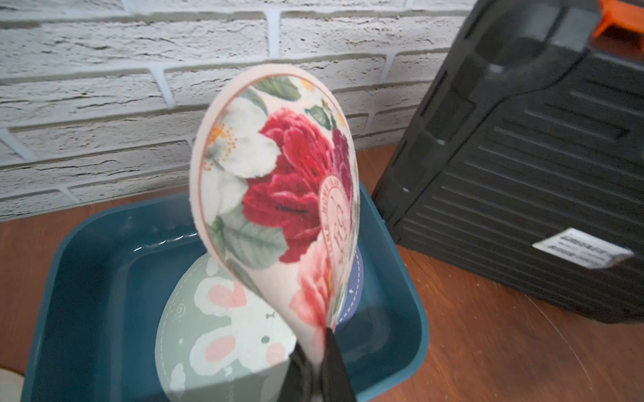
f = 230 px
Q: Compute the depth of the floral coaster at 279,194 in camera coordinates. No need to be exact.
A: 9 centimetres
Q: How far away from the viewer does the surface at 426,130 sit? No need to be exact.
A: 20 centimetres
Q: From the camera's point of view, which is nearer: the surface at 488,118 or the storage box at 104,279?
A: the surface at 488,118
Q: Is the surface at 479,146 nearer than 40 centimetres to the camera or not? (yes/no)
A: yes
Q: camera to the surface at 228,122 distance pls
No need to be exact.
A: 9 centimetres
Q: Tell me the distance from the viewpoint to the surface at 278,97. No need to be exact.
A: 11 centimetres
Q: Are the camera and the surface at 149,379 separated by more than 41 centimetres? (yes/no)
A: no
